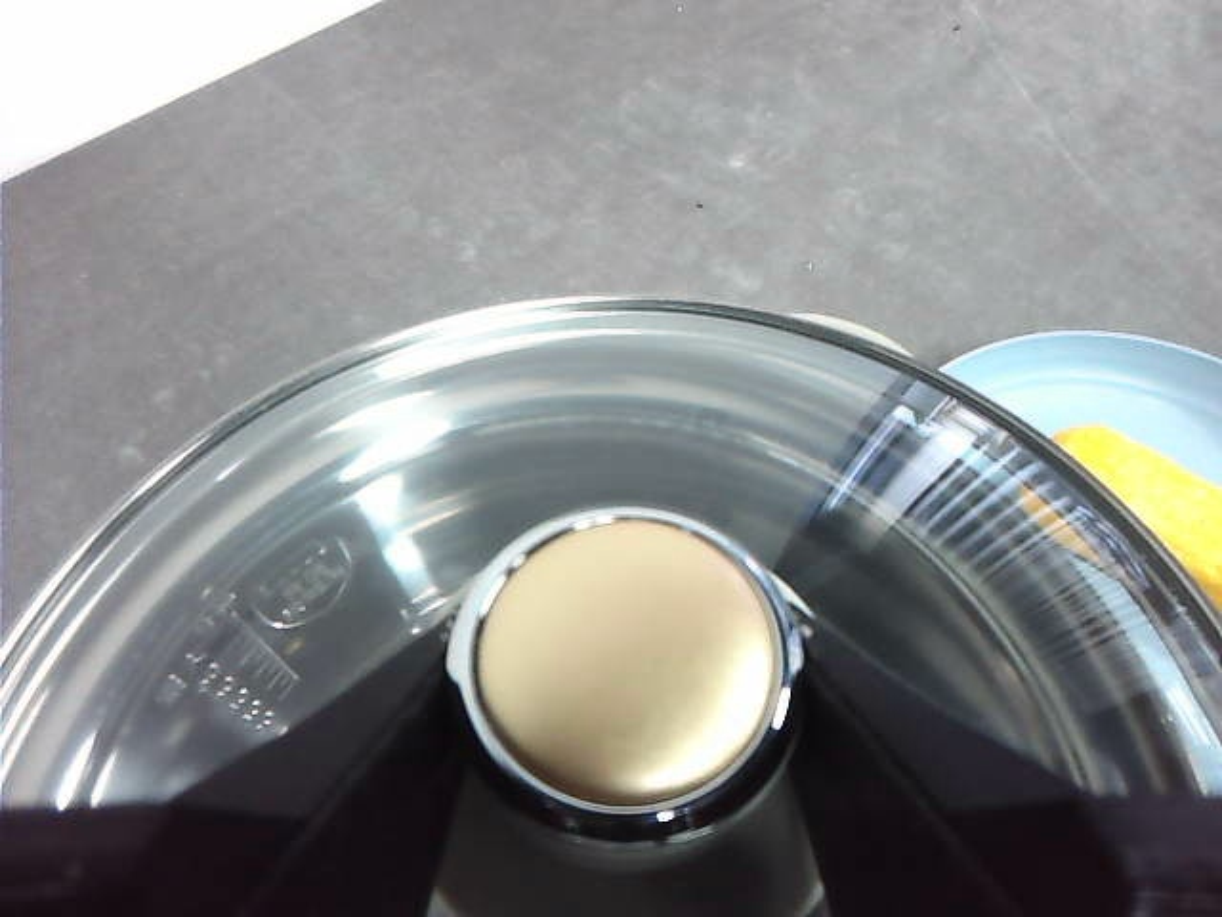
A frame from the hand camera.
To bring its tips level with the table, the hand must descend 7.5 inches.
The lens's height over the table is 12.2 inches.
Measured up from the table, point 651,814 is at 8.5 inches.
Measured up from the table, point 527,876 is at 7.7 inches.
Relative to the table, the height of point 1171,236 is 0.0 inches.
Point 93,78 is 1.0 inches above the table.
